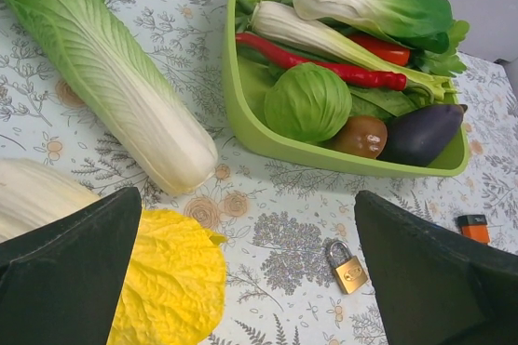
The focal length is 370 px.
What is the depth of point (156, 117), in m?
0.322
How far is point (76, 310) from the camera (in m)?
0.096
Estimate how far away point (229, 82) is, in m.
0.382
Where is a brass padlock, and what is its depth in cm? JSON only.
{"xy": [351, 277], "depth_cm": 41.6}
